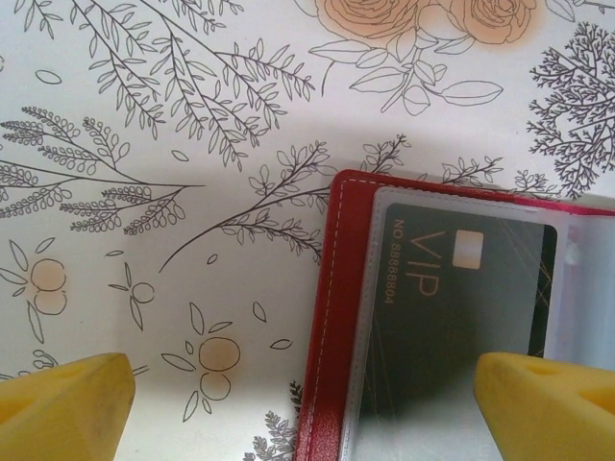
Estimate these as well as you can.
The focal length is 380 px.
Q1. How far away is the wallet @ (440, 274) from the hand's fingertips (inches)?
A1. 2

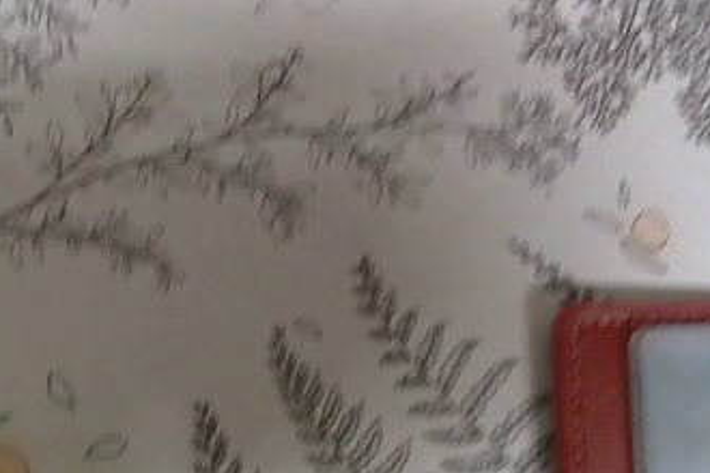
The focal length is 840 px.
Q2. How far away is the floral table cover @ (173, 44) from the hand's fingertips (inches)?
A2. 3

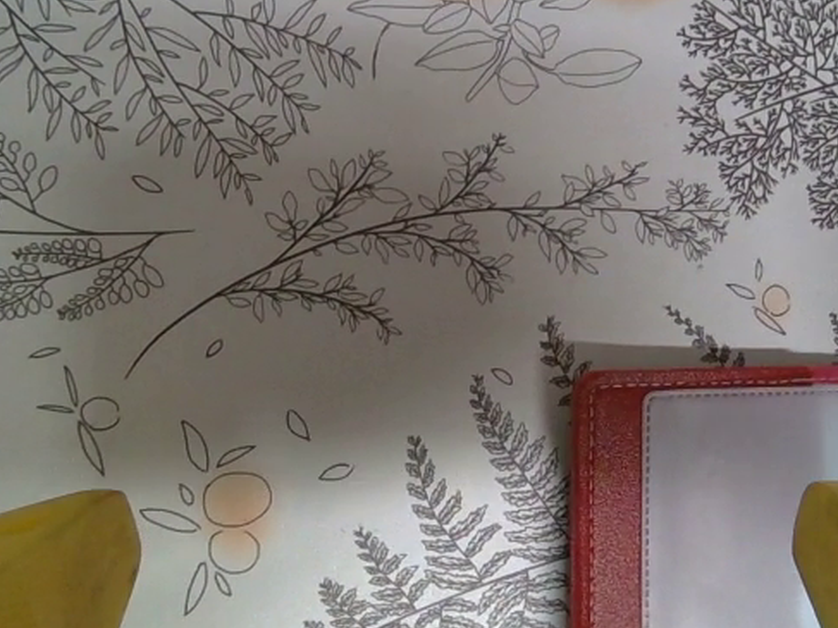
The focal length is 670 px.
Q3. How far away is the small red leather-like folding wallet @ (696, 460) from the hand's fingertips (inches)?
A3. 3

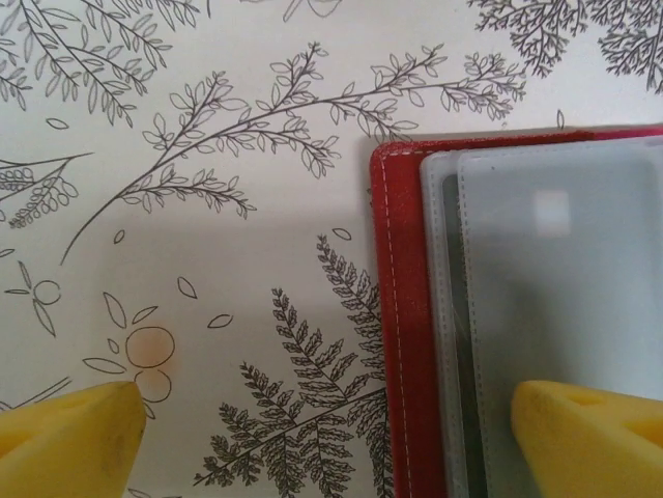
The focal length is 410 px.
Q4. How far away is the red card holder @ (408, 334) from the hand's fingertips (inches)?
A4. 1

